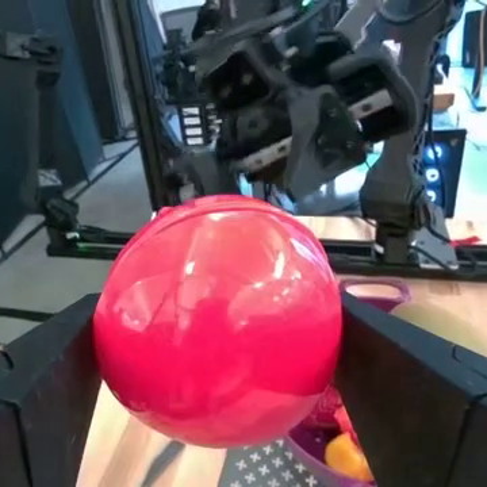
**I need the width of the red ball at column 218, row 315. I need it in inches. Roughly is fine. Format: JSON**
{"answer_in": 2}

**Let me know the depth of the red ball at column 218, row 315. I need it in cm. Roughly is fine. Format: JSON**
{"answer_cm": 8}

